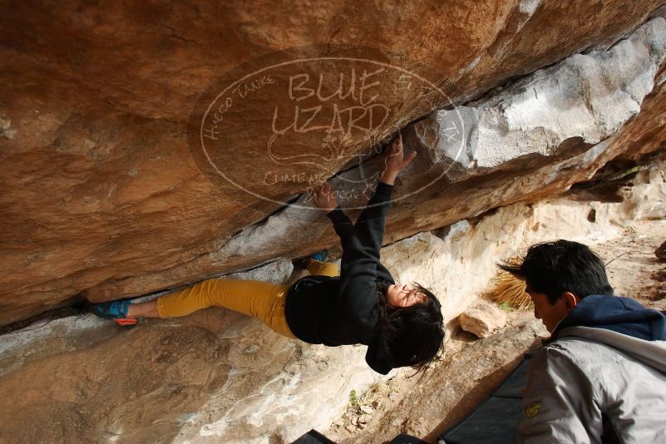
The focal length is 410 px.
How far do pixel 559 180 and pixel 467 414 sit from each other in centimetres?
230

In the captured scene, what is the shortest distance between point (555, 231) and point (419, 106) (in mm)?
4000

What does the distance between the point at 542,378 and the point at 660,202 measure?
17.8 ft

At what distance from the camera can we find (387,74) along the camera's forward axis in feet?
4.07

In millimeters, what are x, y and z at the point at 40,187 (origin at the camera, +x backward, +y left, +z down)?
(-1200, 857, -101)

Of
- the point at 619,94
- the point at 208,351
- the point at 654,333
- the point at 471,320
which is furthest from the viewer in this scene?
the point at 471,320

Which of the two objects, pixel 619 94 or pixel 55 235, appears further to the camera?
pixel 619 94

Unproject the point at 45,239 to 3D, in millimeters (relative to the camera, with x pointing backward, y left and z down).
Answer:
(-1447, 1016, 60)

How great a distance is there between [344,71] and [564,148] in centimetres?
158

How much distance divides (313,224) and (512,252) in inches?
126

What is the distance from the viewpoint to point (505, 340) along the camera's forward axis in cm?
354

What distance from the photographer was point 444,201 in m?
2.72

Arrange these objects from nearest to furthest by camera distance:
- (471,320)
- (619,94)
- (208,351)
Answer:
(619,94), (208,351), (471,320)

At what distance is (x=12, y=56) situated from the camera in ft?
2.85

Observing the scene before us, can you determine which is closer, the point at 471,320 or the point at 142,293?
the point at 142,293

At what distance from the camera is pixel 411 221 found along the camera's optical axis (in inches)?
112

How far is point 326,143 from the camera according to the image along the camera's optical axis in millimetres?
1521

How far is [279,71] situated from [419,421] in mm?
2719

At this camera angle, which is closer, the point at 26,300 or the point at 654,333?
the point at 654,333

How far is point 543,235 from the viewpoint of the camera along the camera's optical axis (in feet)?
15.7

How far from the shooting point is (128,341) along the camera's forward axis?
2.30 m

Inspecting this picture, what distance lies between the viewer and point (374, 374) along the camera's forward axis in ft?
11.2

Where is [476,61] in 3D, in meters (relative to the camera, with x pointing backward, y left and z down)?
(-1.48, -0.52, -0.58)
